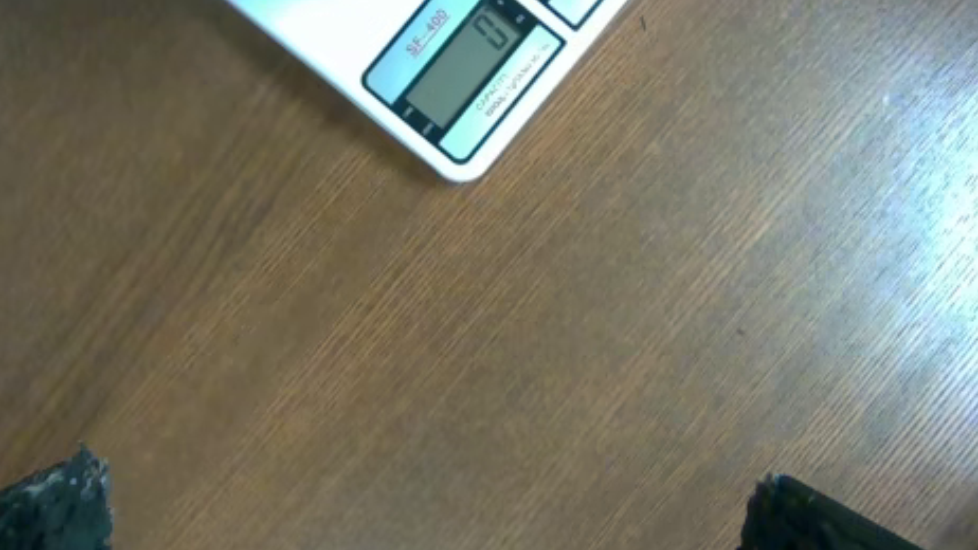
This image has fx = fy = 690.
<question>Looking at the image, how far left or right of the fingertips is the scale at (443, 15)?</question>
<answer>Right 3 mm.</answer>
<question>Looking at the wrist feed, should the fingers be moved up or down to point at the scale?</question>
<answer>Up.</answer>
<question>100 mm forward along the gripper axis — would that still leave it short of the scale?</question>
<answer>Yes.</answer>
